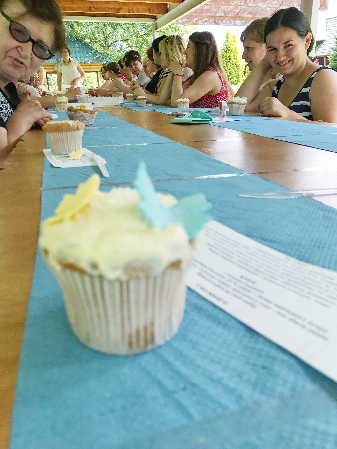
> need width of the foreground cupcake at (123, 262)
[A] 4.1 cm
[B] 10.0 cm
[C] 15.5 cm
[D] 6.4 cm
D
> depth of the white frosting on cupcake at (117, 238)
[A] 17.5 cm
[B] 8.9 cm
A
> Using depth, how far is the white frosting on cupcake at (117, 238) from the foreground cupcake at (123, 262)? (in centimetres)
1.1 cm
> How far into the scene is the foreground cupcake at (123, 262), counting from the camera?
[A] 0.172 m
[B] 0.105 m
A
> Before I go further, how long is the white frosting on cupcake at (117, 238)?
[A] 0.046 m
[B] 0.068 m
B
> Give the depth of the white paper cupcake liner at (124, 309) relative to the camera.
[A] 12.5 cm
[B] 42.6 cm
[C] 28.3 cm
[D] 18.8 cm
D
